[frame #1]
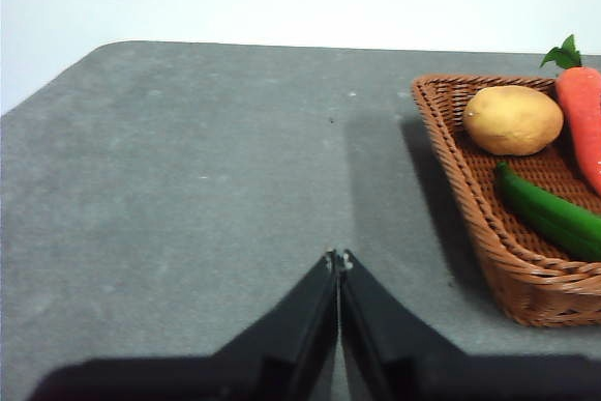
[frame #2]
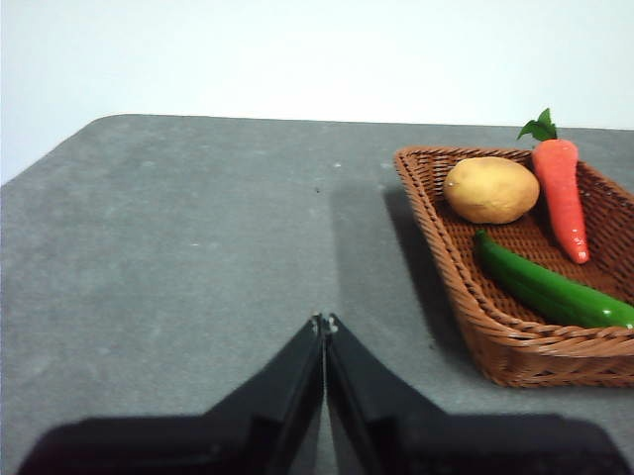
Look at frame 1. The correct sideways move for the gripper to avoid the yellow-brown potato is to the left.
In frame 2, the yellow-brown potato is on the right.
